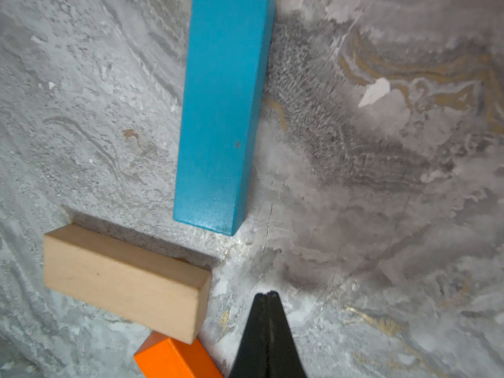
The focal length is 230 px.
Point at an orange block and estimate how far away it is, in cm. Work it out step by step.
Position in the image: (171, 361)
Edges: (133, 357), (209, 357)
Size in pixels = 209 - 133 = 76 px
True size: about 3.8 cm
Depth = focal length * true size / size in pixels = 230 * 3.8 / 76 = 11.5 cm
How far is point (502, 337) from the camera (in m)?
0.095
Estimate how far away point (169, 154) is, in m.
0.112
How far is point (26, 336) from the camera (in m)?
0.154
